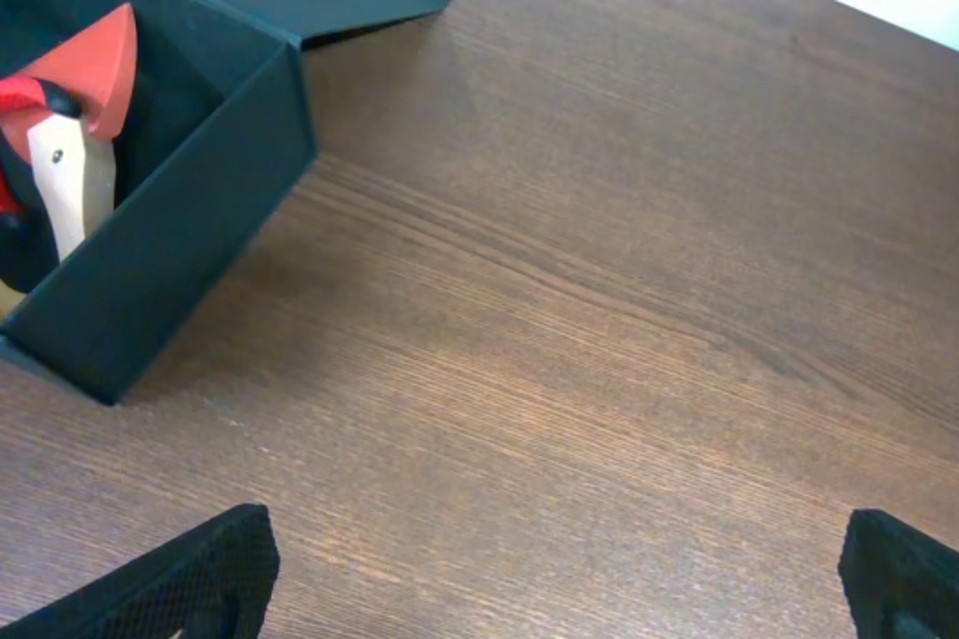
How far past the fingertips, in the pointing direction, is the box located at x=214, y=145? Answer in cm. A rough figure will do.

20 cm.

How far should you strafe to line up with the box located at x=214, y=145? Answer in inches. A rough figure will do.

6 in left.

